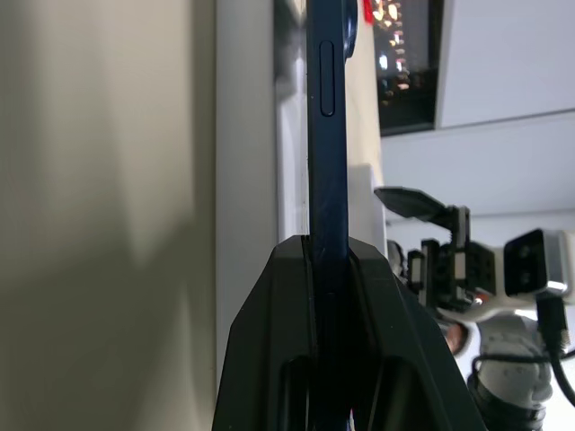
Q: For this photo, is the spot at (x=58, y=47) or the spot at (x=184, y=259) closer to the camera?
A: It's the spot at (x=58, y=47).
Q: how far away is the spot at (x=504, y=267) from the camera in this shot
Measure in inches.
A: The camera is 9.5 in from the spot at (x=504, y=267).
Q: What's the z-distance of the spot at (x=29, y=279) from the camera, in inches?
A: Depth: 2.8 in.
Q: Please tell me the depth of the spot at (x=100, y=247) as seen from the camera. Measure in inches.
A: Looks like 3.4 in.
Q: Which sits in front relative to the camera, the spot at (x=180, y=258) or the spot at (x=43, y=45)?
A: The spot at (x=43, y=45) is closer to the camera.
